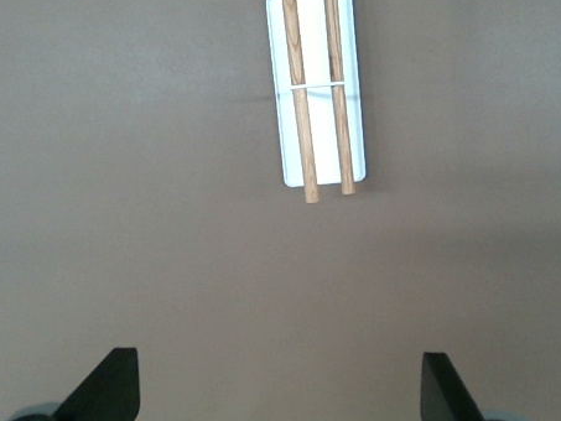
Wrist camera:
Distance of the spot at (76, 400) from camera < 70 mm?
No
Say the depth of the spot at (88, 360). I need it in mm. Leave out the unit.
714
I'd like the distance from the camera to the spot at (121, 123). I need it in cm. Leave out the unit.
64.0
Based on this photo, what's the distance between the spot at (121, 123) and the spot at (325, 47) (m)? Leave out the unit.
0.282
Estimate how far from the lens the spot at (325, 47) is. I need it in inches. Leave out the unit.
22.3
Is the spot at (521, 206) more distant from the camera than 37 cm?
Yes
